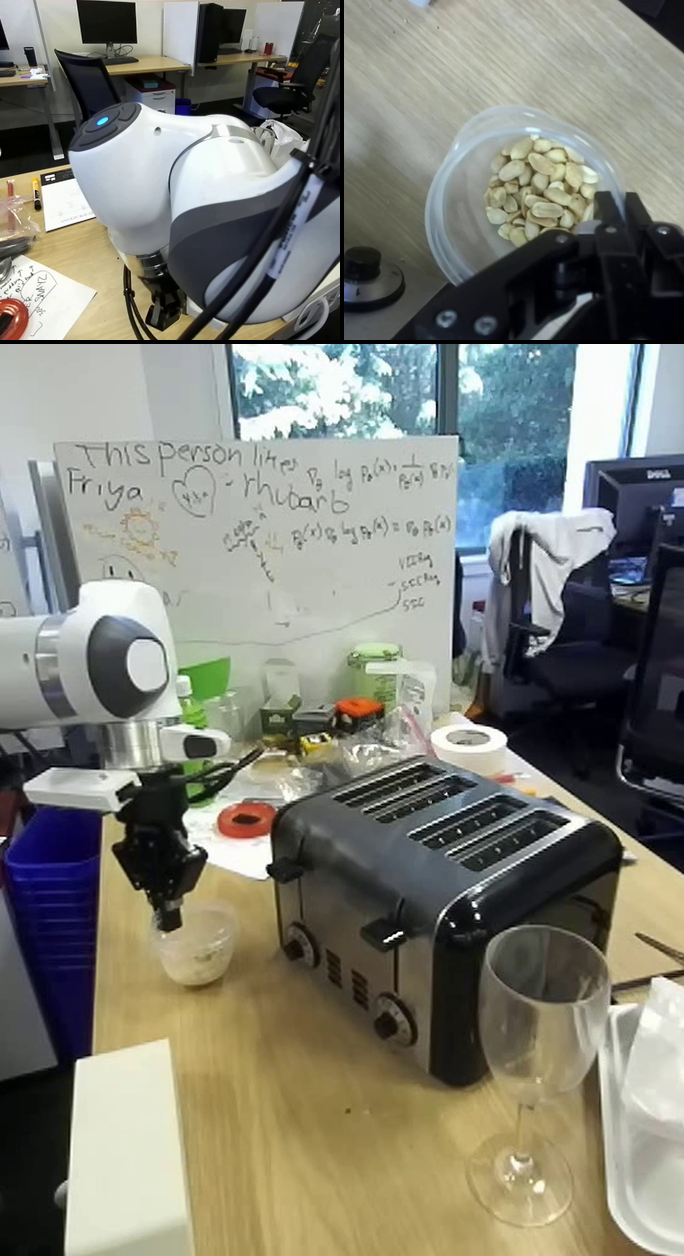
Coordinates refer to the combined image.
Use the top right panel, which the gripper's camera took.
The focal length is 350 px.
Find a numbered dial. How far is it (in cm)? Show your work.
Pixel: (359, 264)
Edge pixels: (354, 247), (354, 311)
Size in pixels = 311 - 247 = 64 px
Actual size ~ 3.7 cm
Distance from the camera = focal length * actual size / size in pixels = 350 * 3.7 / 64 = 20.2 cm
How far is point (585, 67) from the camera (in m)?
0.210
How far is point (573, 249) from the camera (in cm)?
11.7
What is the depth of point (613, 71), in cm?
20.7
